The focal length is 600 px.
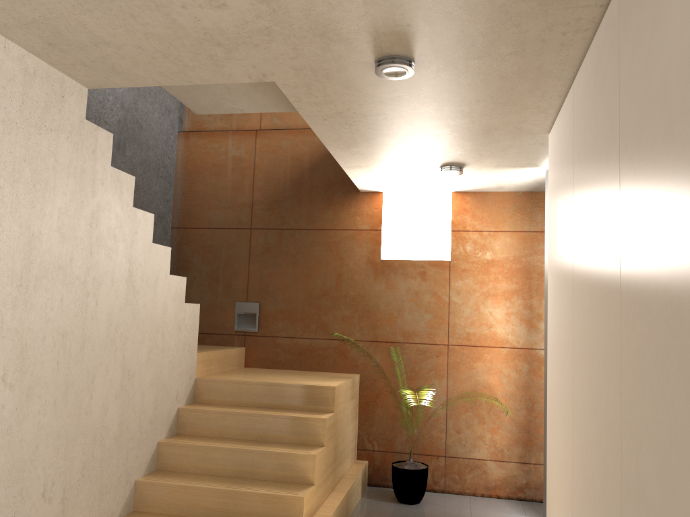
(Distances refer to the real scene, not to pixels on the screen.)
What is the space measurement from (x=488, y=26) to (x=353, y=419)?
346 centimetres

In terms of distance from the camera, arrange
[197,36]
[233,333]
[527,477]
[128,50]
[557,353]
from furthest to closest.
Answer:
[233,333]
[527,477]
[557,353]
[128,50]
[197,36]

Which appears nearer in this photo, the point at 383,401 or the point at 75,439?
the point at 75,439

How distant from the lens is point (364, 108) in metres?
3.20

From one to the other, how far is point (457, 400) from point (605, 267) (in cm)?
316

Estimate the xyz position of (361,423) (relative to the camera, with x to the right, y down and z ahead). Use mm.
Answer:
(141, 1413, 5103)

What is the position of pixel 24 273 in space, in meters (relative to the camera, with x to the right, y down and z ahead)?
(-1.42, 0.07, 2.65)

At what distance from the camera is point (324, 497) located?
12.8 feet

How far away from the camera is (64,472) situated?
2946mm

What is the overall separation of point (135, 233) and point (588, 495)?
107 inches

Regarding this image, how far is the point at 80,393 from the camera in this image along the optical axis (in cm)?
306

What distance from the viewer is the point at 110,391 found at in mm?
3323

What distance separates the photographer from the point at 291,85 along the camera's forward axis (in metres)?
2.91

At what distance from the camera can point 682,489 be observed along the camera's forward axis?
128 cm

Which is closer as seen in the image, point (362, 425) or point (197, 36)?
point (197, 36)

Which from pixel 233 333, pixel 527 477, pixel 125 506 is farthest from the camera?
pixel 233 333

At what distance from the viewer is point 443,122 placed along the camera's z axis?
3.38 m

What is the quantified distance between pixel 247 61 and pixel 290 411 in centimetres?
243

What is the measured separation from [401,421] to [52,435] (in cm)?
293

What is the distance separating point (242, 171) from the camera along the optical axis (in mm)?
5551

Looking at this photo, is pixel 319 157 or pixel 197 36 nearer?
pixel 197 36

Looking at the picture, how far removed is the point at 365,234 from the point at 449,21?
3112mm

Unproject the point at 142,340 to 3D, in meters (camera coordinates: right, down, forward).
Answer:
(-1.23, 0.50, 3.64)
